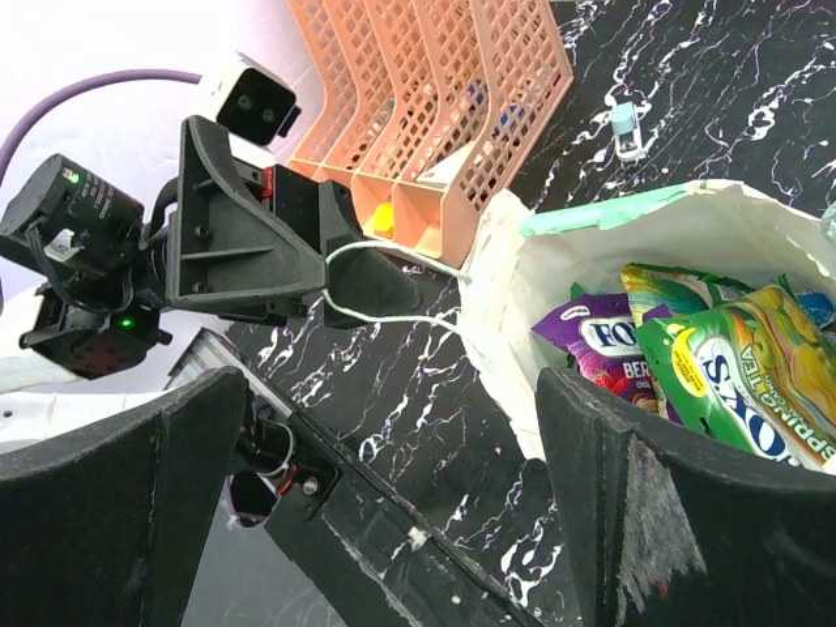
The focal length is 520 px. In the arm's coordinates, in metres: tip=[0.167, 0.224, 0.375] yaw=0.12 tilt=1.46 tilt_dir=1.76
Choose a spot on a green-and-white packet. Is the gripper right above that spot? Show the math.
Green-and-white packet: pixel (738, 379)
Spot straight below the gripper: (634, 540)
Error right in the image ≈ 0.097 m
Error up in the image ≈ 0.051 m
Image right, in the arm's axes = (cos(yaw), sin(yaw)) = (cos(0.12), sin(0.12)) = (0.993, 0.120)
Image up, in the arm's axes = (-sin(yaw), cos(yaw)) = (-0.120, 0.993)
Move = error right × image right + error up × image up = 0.097 × (0.993, 0.120) + 0.051 × (-0.120, 0.993) = (0.090, 0.062) m
New position = tip + move = (0.167, 0.224) + (0.090, 0.062) = (0.257, 0.286) m
Distance to move = √(0.090² + 0.062²) = 0.109 m
Lined up (within 0.02 m)? 0.109 ≥ 0.02, so no
